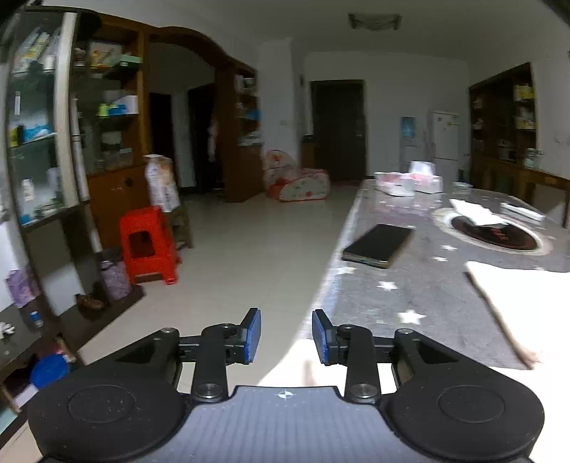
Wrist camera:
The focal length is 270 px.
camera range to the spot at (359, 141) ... 4.44 metres.
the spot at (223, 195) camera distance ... 4.06 metres.
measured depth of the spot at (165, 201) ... 1.85 metres.
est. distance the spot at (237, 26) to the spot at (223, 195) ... 2.67 metres.
